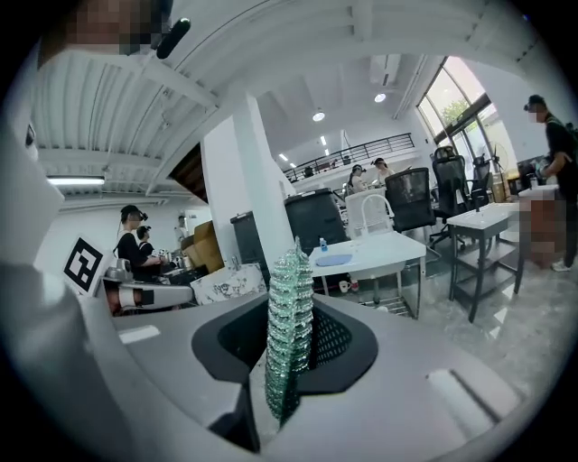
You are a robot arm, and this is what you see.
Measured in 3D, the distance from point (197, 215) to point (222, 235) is 3.15 m.
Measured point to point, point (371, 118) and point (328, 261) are 7.19 m apart.
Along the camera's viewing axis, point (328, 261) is 0.86 m out.
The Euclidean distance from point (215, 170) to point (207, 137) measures 0.60 m.
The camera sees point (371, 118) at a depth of 4.63 m.
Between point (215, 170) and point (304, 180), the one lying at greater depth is point (304, 180).
